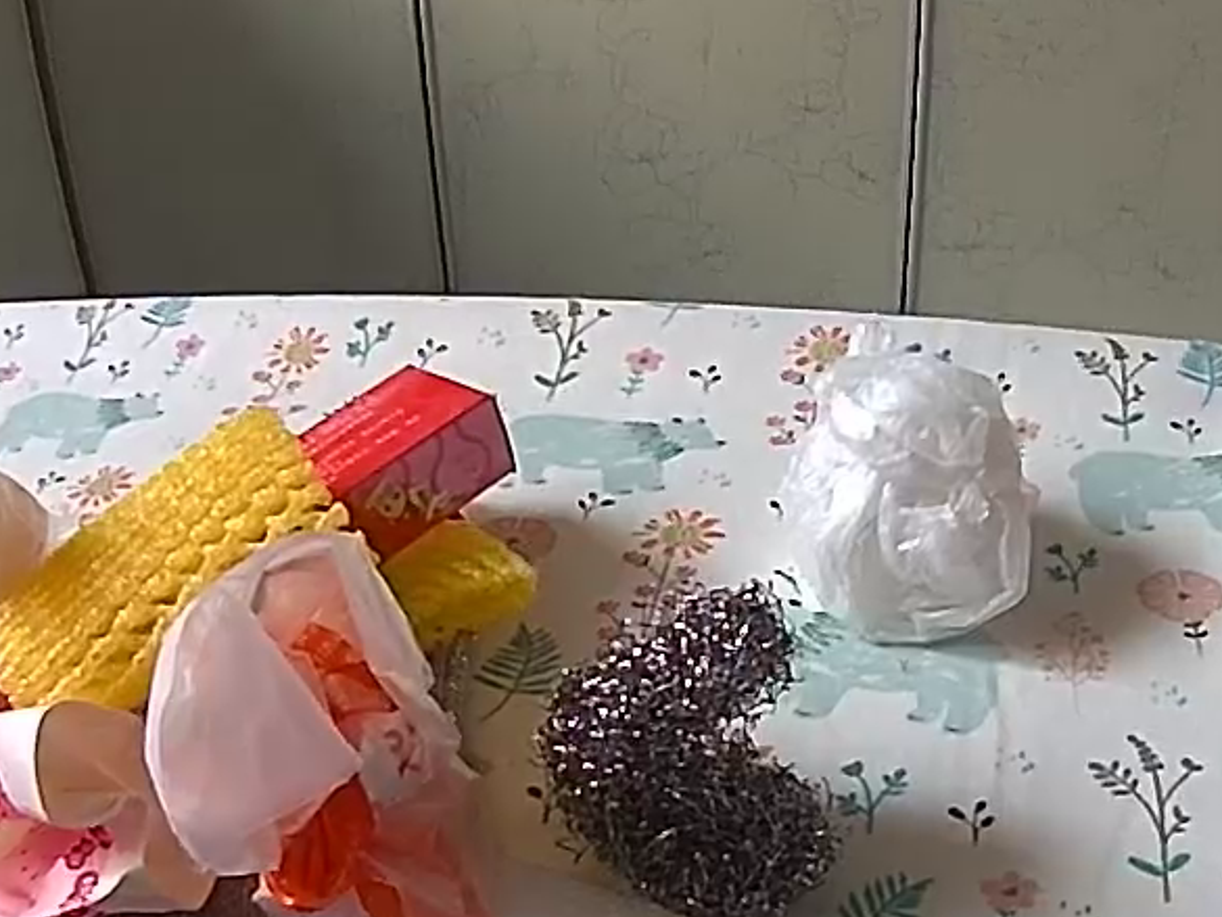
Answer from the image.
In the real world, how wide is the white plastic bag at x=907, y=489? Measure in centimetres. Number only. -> 5.8
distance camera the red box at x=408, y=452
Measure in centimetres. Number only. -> 28.6
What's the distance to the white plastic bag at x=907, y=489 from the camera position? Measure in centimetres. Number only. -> 28.6
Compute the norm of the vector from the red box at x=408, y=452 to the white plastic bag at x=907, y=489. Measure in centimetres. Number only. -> 11.4
